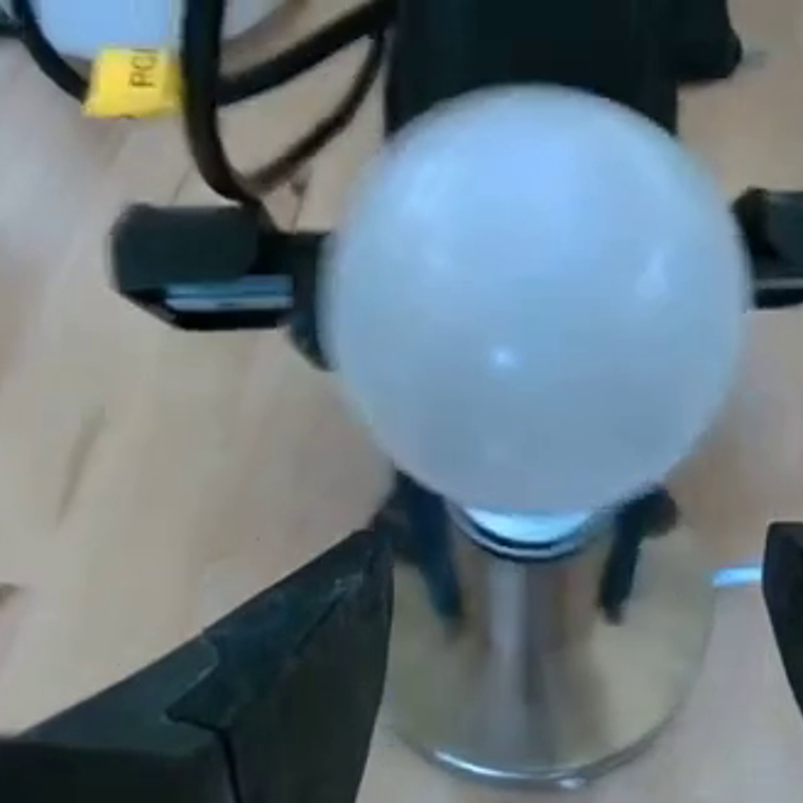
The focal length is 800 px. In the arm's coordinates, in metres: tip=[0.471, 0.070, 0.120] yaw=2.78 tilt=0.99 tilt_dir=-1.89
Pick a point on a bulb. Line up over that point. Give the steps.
Bulb: at (537, 272)
Spot straight below the gripper: (581, 777)
Offset right in the picture ~ -0.005 m
Offset up in the picture ~ 0.017 m
Picture right, in the arm's axes = (cos(yaw), sin(yaw)) = (cos(2.78), sin(2.78)) = (-0.935, 0.354)
Picture up, in the arm's axes = (-sin(yaw), cos(yaw)) = (-0.354, -0.935)
Move = offset right * picture right + offset up * picture up = -0.005 * (-0.935, 0.354) + 0.017 * (-0.354, -0.935) = (-0.001, -0.018) m
Target = tip + move = (0.471, 0.070) + (-0.001, -0.018) = (0.470, 0.052) m
Distance to move = sqrt((-0.001)**2 + (-0.018)**2) = 0.018 m
Already lined up (within 0.02 m)? 0.018 < 0.02, so yes
